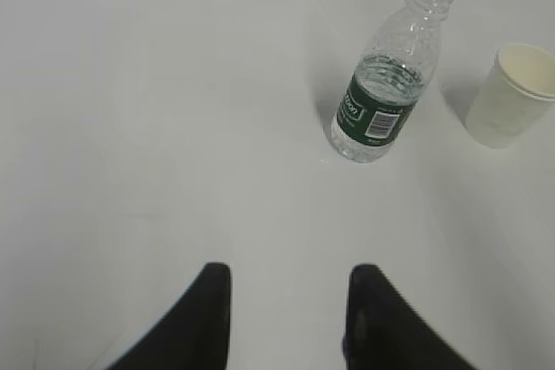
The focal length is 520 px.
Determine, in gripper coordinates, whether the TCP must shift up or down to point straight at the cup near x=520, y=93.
Down.
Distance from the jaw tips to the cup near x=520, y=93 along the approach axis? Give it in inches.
13.6 in.
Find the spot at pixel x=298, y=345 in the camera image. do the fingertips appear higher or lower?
Higher.
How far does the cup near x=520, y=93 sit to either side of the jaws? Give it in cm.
19.9 cm to the right.
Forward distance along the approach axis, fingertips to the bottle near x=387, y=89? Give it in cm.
29.1 cm.
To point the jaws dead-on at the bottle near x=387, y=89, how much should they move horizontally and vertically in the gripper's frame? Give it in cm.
7.4 cm to the right and 2.8 cm down.
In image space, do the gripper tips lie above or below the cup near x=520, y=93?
Below.
